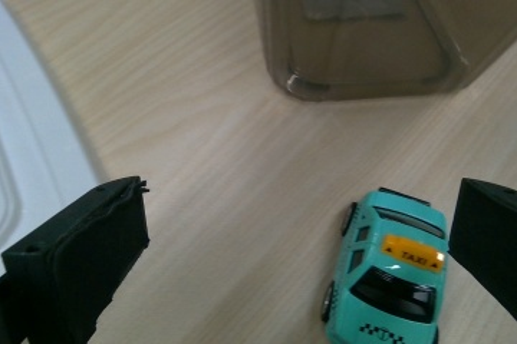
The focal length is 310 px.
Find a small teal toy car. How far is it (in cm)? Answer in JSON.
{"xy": [382, 300], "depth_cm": 10.8}
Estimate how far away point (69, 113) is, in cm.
17.6
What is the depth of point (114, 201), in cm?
7.8
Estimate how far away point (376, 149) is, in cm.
16.7
